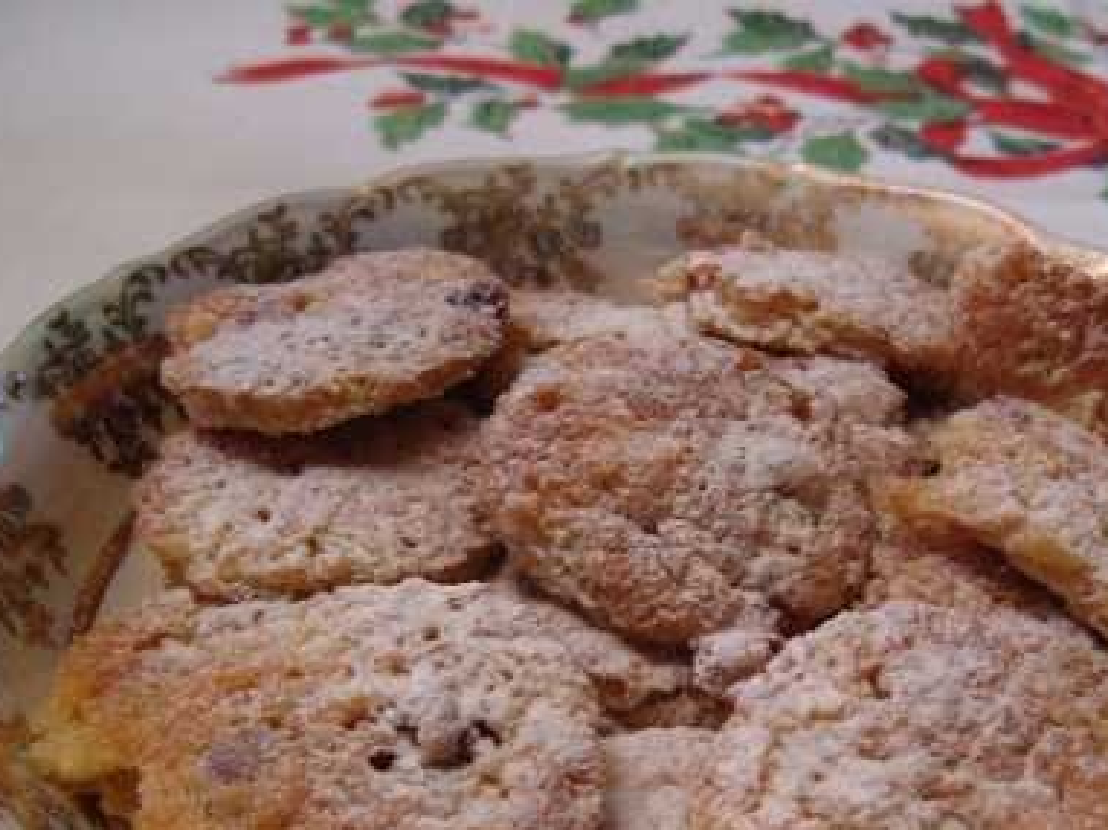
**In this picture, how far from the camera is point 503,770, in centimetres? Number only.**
31.3

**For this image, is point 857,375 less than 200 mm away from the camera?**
No.

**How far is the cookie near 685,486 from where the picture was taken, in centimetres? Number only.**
34.4

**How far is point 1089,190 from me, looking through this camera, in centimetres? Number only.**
47.7

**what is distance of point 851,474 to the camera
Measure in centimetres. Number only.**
35.4

